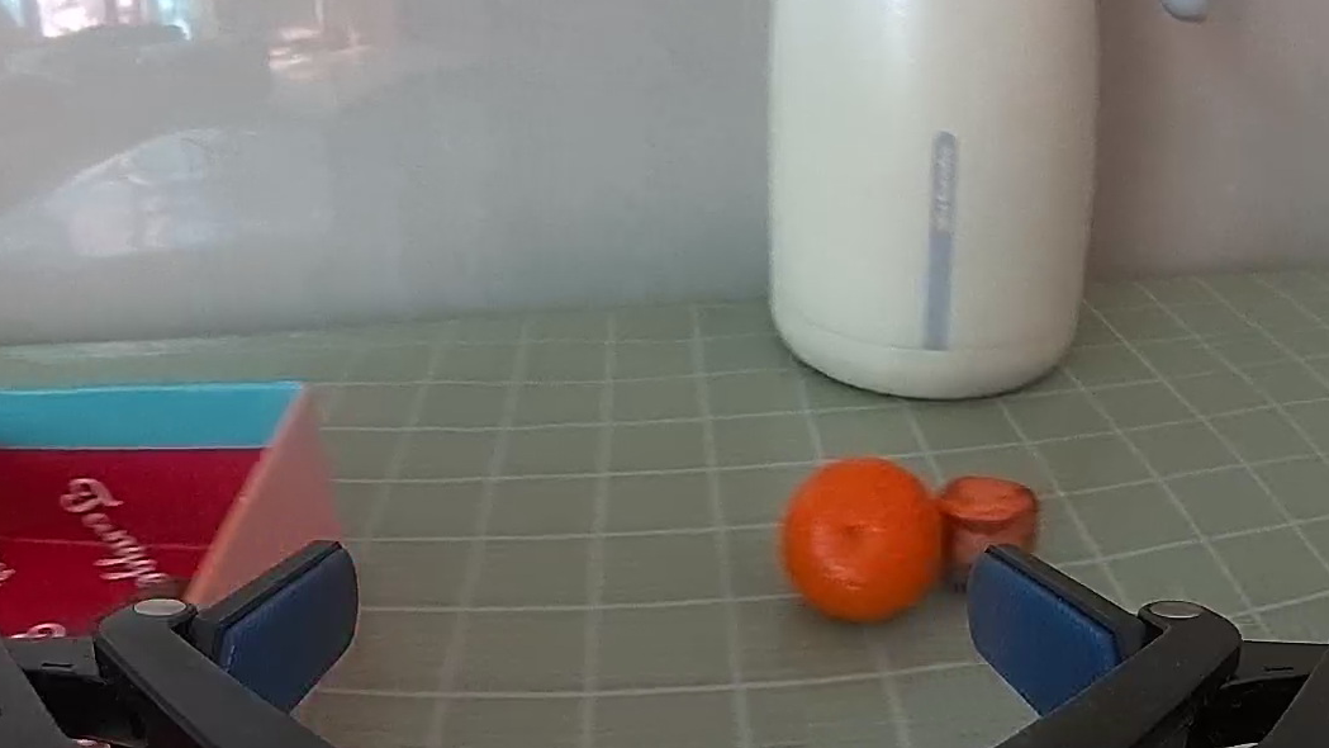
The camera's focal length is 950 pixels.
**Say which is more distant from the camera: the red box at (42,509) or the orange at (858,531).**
red box

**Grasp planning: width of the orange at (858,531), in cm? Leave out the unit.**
3.9

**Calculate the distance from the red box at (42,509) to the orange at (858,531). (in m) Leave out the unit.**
0.253

